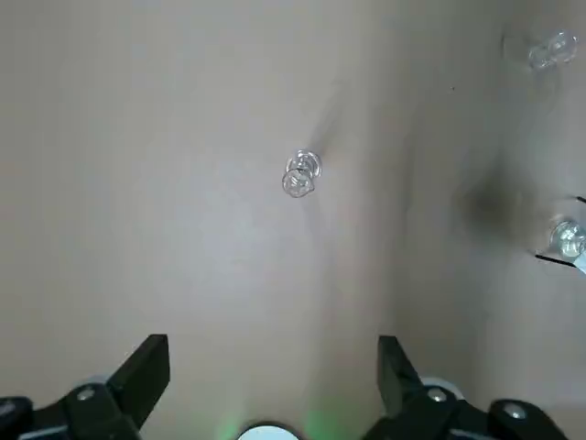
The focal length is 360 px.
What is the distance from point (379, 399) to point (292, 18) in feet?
2.270

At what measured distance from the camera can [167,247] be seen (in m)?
0.636

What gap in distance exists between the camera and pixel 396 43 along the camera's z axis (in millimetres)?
548

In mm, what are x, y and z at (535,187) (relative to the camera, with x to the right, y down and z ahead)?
(400, -63, 586)

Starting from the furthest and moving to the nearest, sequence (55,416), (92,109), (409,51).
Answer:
1. (92,109)
2. (409,51)
3. (55,416)

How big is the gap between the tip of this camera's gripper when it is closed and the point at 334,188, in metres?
0.465

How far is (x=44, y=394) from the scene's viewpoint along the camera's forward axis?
71.4 cm

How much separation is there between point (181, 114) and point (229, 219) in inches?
7.53

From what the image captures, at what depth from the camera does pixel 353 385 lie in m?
0.680

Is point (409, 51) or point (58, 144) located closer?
point (409, 51)

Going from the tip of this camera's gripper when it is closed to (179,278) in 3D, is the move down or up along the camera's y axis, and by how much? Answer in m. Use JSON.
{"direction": "down", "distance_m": 0.046}

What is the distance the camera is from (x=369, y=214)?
23.93 inches

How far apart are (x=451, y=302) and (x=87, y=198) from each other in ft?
2.210

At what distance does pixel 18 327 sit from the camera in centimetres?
68.3

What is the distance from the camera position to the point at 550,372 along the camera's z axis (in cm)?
65.6

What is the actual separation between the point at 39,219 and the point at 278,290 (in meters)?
0.449

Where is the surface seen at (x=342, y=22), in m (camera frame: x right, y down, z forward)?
(0.075, -0.312, 0.544)

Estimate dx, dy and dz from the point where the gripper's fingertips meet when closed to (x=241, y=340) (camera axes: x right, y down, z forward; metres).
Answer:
(-0.092, 0.167, 0.514)

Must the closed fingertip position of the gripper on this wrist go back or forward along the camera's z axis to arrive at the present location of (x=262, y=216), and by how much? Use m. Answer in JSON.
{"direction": "forward", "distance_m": 0.461}

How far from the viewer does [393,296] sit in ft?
2.094

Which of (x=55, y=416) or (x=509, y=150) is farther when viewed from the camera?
(x=509, y=150)

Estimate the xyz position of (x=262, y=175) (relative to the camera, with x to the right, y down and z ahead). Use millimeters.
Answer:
(-54, -83, 601)

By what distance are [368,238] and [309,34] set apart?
1.129 feet

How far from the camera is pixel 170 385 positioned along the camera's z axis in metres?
0.698

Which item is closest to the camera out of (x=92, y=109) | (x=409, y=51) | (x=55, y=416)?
(x=55, y=416)

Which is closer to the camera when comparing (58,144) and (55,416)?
(55,416)

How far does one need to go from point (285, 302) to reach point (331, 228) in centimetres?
16.0
